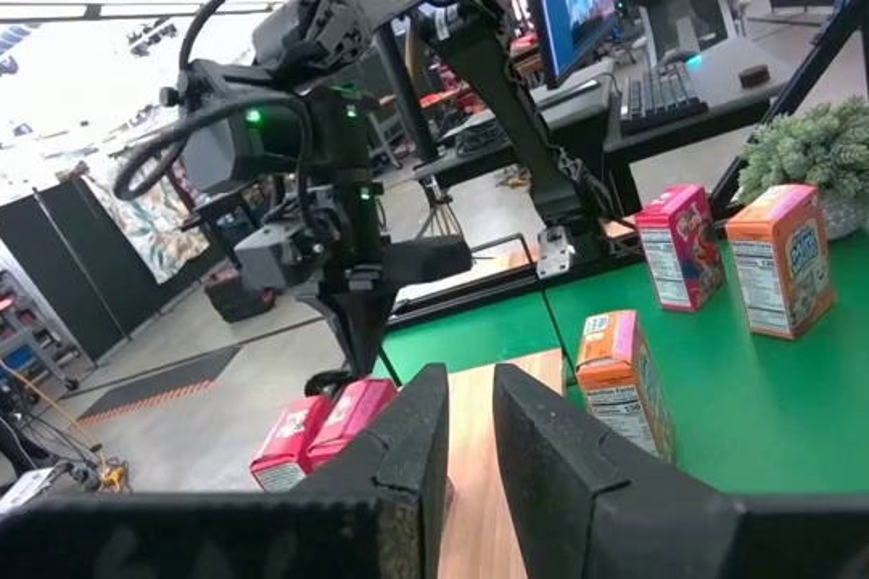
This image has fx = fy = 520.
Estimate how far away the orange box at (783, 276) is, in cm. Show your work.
Actual span ~ 13.8 cm
Edges: (767, 189), (795, 338)
Span in the image = sqrt((795 - 767)**2 + (338 - 189)**2) = 152 px
Distance from the camera = focal length * actual span / span in the image = 520 * 13.8 / 152 = 47.2 cm
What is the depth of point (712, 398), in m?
0.46
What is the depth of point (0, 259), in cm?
477.0
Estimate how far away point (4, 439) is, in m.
2.85
